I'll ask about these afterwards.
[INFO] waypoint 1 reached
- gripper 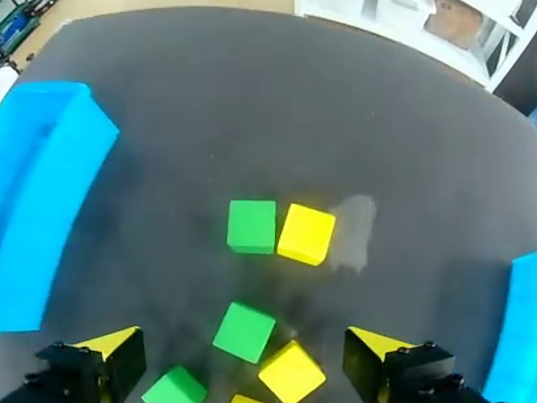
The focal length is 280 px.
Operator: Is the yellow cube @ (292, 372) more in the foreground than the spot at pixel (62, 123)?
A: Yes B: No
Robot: A
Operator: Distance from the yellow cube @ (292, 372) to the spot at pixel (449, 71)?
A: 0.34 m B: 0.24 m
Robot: A
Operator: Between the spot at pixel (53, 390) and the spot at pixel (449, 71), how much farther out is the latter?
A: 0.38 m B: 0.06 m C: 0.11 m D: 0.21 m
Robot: D
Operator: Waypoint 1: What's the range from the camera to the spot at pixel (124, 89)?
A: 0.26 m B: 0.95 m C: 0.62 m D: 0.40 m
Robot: A
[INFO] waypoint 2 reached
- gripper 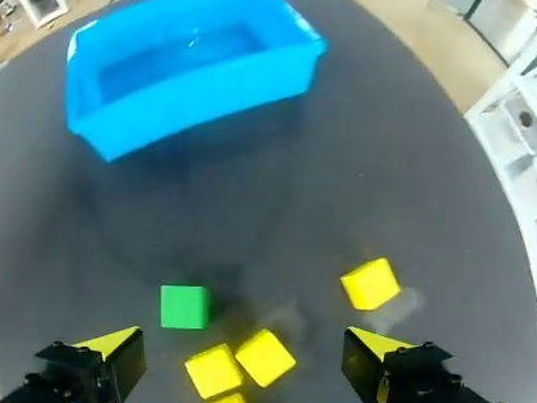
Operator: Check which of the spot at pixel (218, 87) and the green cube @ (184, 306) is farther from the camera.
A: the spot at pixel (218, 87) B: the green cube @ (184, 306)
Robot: A
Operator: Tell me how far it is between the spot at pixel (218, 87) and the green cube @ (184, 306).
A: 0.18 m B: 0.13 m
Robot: A
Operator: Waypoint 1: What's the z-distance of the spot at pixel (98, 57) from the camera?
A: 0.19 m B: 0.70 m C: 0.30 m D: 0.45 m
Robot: C
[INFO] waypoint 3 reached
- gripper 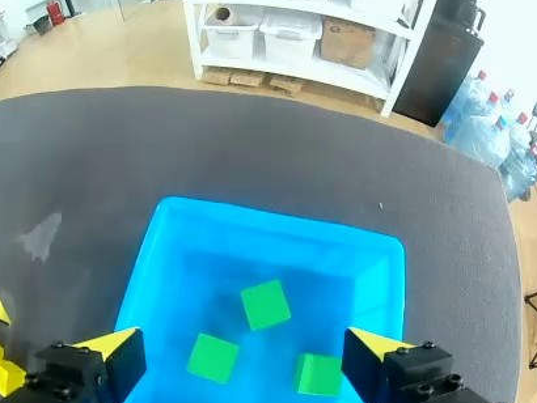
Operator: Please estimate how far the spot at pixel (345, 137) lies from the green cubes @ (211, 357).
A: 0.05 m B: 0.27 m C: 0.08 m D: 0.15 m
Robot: B
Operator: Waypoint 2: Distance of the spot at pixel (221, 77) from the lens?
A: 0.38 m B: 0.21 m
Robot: B
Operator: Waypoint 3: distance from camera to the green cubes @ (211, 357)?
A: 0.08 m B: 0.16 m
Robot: B
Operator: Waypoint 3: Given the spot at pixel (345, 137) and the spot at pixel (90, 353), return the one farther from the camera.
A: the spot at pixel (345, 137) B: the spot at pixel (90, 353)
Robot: A
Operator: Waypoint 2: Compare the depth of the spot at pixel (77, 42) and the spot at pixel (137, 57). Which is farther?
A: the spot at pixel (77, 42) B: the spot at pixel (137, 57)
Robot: B
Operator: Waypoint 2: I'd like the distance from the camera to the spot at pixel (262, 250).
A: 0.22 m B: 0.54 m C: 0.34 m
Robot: A
